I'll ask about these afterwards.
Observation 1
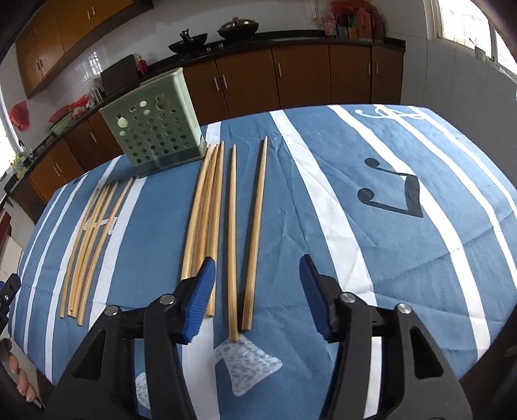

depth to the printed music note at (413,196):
18 centimetres.
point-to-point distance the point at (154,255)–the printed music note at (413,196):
29 centimetres.
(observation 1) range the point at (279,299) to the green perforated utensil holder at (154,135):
27 centimetres.
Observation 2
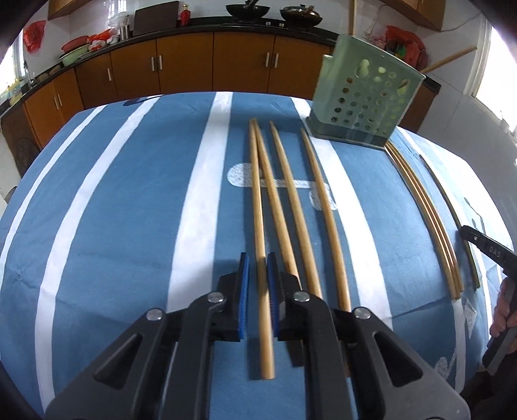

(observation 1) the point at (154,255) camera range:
18 centimetres.
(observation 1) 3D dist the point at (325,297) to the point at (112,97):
170 centimetres.
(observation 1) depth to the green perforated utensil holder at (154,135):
25 centimetres.
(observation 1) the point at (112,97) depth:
101 centimetres.
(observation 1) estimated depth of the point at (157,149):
27 centimetres.
